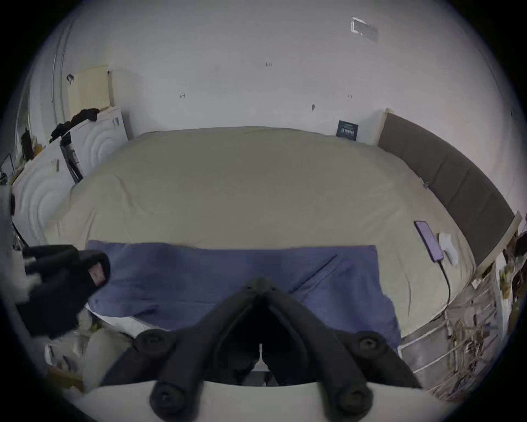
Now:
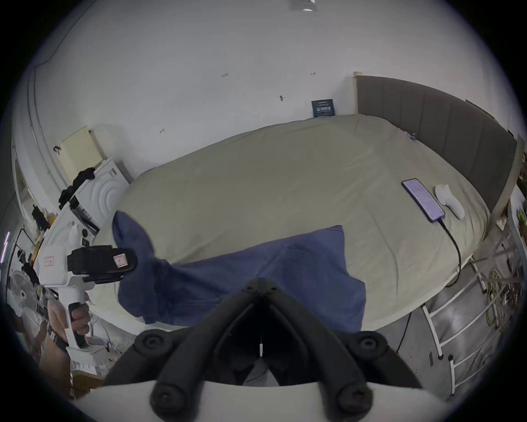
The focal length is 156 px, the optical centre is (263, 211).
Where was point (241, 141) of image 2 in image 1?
[264, 133]
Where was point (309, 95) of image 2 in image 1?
[339, 114]
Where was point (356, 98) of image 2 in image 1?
[380, 133]
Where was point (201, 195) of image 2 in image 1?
[219, 173]
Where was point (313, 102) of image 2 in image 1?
[340, 122]
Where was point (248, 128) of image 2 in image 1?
[270, 125]
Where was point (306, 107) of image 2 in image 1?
[332, 123]
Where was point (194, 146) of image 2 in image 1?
[209, 123]
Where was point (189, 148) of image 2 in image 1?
[203, 124]
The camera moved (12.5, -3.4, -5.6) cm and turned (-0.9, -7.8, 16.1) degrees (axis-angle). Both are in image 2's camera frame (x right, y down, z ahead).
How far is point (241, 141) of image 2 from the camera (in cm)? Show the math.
In image 1: (264, 133)
Lens distortion: too large to triangulate
Depth by eye ≈ 88.8 cm
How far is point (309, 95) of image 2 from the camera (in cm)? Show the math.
In image 1: (339, 114)
Lens distortion: too large to triangulate
Depth by eye ≈ 91.5 cm
